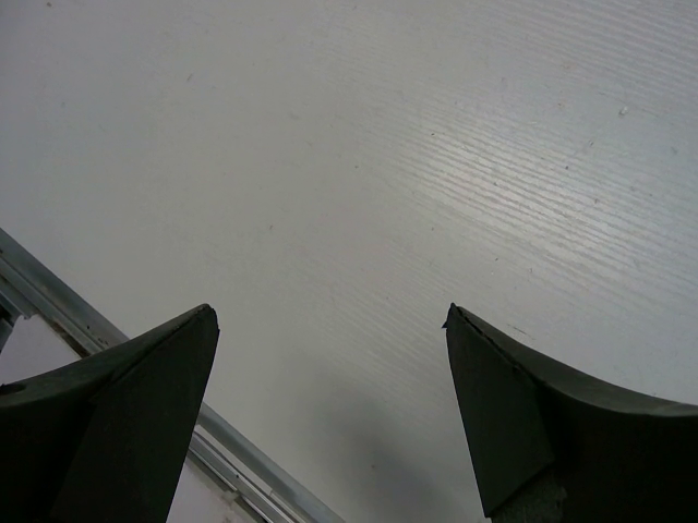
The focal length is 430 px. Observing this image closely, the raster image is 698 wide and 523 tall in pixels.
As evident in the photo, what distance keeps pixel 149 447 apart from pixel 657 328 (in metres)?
0.229

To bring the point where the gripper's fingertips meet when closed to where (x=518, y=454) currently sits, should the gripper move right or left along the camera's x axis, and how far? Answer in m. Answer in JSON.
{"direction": "right", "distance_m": 0.041}

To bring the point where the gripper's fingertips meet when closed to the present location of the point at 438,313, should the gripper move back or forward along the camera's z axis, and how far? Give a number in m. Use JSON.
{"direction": "forward", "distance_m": 0.099}

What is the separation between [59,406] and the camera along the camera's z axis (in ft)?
0.224

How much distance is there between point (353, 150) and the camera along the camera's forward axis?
0.276m

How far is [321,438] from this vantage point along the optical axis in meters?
0.269

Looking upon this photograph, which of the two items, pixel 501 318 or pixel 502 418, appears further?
pixel 501 318

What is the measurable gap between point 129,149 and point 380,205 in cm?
22.3

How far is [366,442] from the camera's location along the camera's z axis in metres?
0.258

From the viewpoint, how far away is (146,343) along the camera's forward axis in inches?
4.07

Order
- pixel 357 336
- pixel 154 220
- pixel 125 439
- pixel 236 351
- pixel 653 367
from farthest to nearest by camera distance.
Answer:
pixel 154 220 > pixel 236 351 > pixel 357 336 > pixel 653 367 > pixel 125 439

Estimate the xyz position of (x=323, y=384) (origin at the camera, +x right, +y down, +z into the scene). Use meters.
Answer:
(-0.017, 0.074, 0.271)

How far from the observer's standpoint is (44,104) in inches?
15.36

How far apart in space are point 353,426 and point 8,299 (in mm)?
348

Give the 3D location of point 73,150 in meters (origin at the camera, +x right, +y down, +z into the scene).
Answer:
(-0.243, -0.103, 0.372)

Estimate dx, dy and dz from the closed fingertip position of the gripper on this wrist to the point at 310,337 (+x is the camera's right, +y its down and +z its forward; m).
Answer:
(-0.019, 0.028, 0.127)

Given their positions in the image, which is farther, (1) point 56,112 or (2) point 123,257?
(1) point 56,112

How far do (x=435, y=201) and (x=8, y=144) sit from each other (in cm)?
41.5

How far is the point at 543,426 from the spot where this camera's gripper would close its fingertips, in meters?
0.085

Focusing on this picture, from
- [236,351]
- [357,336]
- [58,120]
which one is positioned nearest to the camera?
[357,336]

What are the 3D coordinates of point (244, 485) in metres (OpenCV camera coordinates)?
(-0.071, 0.147, 0.287)

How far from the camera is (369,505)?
0.255 m

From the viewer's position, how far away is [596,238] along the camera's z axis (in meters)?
0.222

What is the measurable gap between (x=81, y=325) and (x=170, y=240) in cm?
11.5

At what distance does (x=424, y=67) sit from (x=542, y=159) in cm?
9.3

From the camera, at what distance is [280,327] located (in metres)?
0.285

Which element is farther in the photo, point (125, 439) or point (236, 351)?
point (236, 351)
